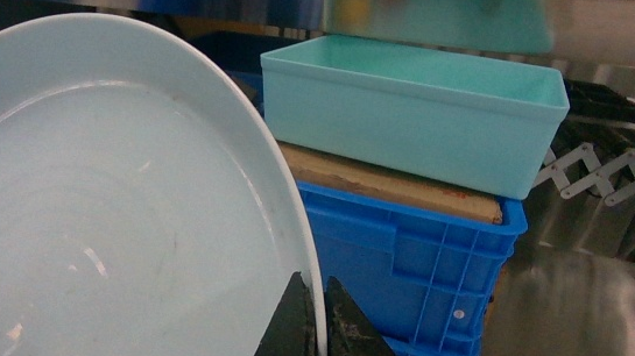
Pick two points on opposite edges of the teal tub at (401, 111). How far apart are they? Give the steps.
Real size ≈ 30.0 cm
Edges: (265, 89), (552, 136)
Size in pixels = √((552 − 265)² + (136 − 89)²) = 291 px
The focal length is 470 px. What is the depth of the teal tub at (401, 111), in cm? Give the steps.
Depth = focal length × real size / size in pixels = 470 × 30.0 / 291 = 48.5 cm
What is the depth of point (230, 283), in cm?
11.3
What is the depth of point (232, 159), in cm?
11.8
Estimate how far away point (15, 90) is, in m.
0.15
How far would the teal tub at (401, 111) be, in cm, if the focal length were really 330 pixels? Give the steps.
Depth = focal length × real size / size in pixels = 330 × 30.0 / 291 = 34.0 cm
